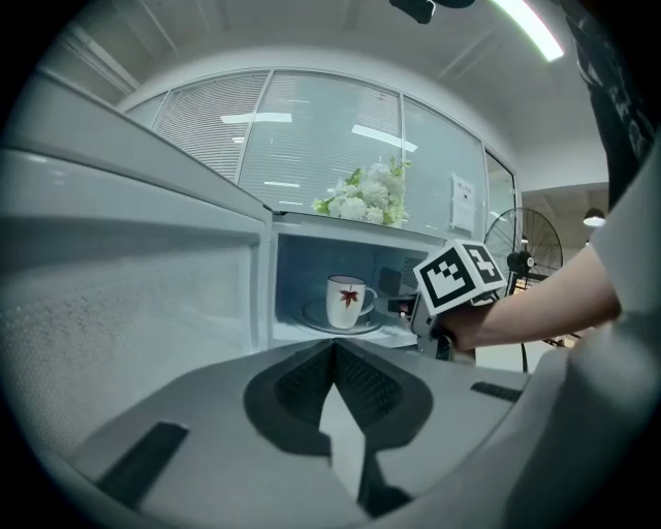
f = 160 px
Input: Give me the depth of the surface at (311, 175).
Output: 875 millimeters
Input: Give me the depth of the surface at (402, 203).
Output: 277 millimeters
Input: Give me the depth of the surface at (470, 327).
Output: 143 millimeters
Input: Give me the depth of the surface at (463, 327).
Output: 147 millimeters
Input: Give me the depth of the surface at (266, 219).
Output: 183 millimeters
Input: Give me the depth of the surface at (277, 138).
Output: 813 millimeters
